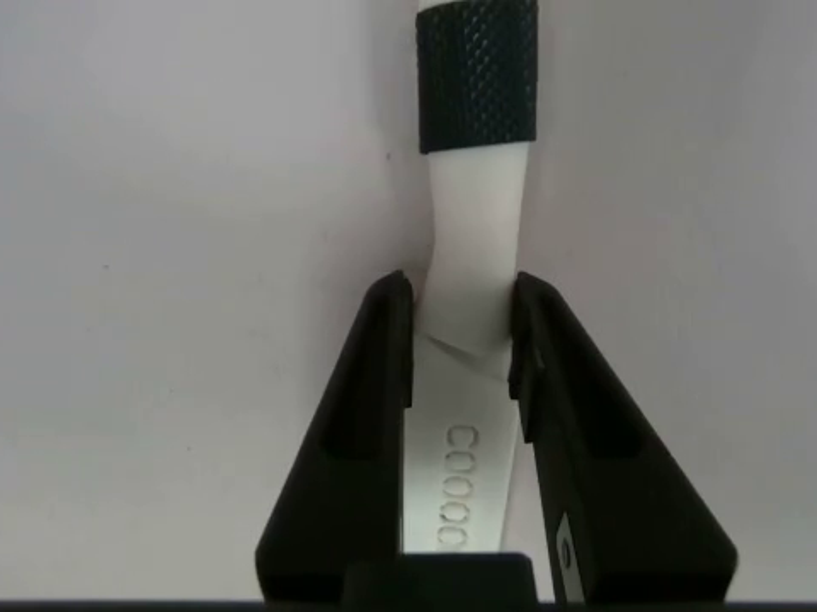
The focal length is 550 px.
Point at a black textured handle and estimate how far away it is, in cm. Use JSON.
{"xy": [475, 77], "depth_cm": 10.0}
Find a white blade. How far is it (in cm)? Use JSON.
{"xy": [467, 255], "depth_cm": 11.5}
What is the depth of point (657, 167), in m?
0.117
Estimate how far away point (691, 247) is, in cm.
12.2
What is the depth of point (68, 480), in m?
0.133
